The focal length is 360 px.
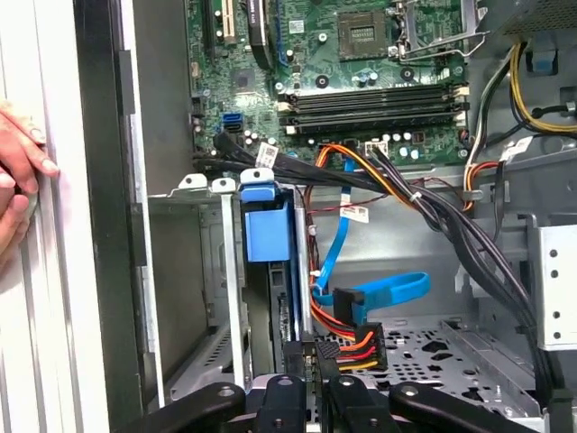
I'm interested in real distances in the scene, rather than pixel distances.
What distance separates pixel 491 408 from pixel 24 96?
1.557 feet

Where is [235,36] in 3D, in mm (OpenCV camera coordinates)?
(-45, -165, 319)

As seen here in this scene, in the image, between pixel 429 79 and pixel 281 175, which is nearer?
pixel 281 175

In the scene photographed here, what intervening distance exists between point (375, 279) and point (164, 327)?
0.196m

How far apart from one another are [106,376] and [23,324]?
26.7cm

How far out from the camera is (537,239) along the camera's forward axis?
17.2cm

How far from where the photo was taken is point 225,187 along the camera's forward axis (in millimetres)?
185

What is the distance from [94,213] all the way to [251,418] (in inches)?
4.96

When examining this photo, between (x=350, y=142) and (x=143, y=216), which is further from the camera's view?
(x=350, y=142)

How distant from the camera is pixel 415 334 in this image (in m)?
0.319

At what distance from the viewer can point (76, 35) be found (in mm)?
172

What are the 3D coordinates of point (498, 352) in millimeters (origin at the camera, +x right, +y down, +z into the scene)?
(162, 101, 271)

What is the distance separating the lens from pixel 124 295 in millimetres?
175

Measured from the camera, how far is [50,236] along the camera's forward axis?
14.32 inches

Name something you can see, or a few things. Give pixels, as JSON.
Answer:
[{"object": "blue data cable", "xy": [379, 290]}]

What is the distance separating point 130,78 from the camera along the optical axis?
0.177 m

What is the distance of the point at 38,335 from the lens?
0.368m

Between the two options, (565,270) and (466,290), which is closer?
(565,270)
